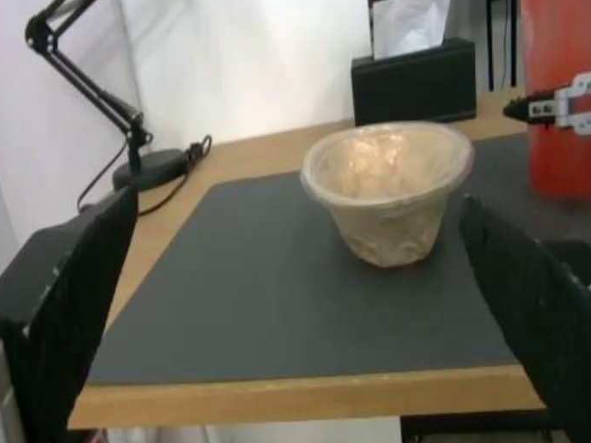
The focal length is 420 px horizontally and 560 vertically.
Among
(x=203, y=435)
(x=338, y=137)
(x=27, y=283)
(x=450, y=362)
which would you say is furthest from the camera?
(x=203, y=435)

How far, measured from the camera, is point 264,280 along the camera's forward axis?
1.332 feet

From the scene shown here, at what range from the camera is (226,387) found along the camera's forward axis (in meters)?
0.305

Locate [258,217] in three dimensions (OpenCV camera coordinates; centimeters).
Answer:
(-4.8, -0.4, 52.9)

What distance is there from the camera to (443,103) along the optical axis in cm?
72.0

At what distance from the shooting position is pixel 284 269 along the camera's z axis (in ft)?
1.360

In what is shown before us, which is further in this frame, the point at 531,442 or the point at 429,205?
the point at 531,442

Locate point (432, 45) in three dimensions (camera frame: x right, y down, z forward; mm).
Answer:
(238, -231, 742)

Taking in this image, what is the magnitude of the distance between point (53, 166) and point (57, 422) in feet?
3.408

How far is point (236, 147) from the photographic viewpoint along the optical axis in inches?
34.26

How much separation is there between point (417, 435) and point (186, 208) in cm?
91.8

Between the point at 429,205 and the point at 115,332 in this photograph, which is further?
the point at 115,332

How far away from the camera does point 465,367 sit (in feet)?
0.908

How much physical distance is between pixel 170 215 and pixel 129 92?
1.373 feet

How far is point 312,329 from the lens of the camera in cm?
33.4

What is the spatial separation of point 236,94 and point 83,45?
1.150 ft

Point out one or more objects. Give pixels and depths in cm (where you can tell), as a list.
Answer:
- shallow beige paper-like bowl (386, 186)
- dark grey mat (266, 304): 37.3 cm

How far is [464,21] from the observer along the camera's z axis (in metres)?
2.723
